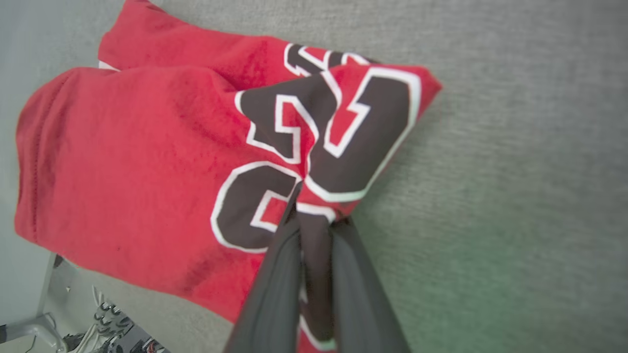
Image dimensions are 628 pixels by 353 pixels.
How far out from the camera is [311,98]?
0.088 metres

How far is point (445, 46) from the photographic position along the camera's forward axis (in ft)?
0.315

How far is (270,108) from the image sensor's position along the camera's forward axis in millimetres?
94

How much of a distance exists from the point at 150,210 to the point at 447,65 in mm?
151

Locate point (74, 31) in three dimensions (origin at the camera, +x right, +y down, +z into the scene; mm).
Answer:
(-259, -155, 245)

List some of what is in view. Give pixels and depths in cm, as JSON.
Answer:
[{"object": "garment", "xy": [147, 147], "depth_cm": 11.9}]

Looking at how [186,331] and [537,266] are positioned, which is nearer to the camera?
[537,266]

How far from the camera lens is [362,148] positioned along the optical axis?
0.219 feet

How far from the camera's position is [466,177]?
3.55 inches

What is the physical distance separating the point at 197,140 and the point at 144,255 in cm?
7.0

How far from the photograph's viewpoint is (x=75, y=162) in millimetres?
146

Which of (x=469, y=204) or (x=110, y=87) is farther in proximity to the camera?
(x=110, y=87)

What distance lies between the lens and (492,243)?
8.6 centimetres

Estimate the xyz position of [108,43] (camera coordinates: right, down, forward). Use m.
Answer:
(-0.136, -0.087, 0.153)

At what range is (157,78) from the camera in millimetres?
120

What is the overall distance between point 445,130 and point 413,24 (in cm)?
4.9

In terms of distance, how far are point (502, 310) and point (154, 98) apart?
176 mm

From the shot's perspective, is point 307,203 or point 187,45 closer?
point 307,203
